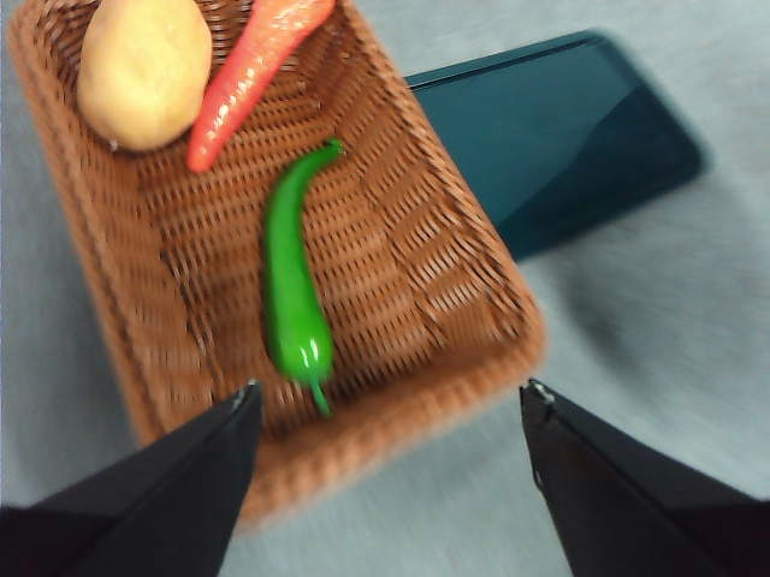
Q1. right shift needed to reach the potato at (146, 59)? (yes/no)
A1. no

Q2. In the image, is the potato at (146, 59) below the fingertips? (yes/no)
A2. No.

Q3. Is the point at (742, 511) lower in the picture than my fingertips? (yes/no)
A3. Yes.

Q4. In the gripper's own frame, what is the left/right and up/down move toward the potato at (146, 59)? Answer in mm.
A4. The alignment correction needed for the potato at (146, 59) in the gripper's own frame is 125 mm to the left and 84 mm up.

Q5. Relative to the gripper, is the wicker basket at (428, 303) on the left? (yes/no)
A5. no

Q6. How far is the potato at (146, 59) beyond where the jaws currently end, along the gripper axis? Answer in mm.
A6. Moving straight along its axis, the tool tip reaches the level of the potato at (146, 59) after 186 mm.

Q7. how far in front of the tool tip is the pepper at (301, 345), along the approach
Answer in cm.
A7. The remaining forward travel before the fingers are even with the pepper at (301, 345) is 12.9 cm.

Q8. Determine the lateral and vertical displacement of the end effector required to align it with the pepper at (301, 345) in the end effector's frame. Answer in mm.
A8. To center the pepper at (301, 345) on the tool axis, the gripper moves 46 mm to the left and 50 mm down.

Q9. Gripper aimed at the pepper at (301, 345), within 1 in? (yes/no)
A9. no

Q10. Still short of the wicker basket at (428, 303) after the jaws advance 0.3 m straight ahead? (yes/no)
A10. no

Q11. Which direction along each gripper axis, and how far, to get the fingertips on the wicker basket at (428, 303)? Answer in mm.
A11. In the end effector's own frame, reaching the wicker basket at (428, 303) takes a move of 21 mm to the right, 49 mm down and 183 mm forward.

